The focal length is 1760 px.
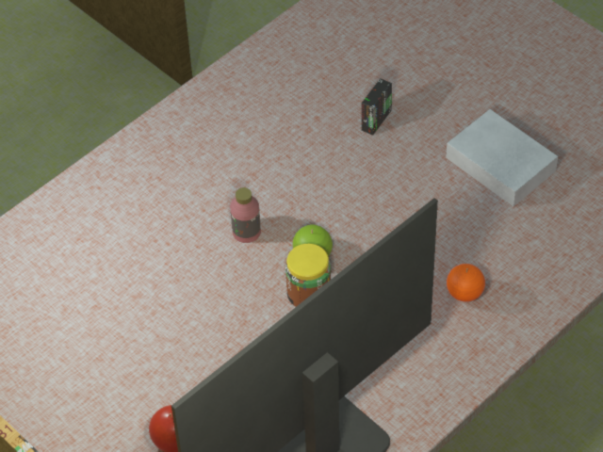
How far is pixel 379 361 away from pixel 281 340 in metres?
0.353

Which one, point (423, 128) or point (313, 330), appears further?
point (423, 128)

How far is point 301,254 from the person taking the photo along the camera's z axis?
3136mm

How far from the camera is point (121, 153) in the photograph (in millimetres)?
3434

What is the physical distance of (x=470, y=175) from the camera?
11.075ft

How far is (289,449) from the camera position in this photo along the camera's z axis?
3000 mm

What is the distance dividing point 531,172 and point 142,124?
773 millimetres

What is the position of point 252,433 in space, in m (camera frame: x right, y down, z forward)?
(-0.078, 0.328, 2.775)

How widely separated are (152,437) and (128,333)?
0.258m

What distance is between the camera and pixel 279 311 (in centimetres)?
319.1

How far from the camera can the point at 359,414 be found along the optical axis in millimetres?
3039

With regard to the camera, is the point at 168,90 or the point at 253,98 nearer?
the point at 253,98

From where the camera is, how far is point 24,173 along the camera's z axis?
4.418 m

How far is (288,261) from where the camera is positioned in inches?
123.14

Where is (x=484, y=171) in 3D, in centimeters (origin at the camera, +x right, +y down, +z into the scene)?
(34.7, -10.3, 333.0)

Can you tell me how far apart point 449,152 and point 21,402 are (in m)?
0.948

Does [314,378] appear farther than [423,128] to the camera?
No
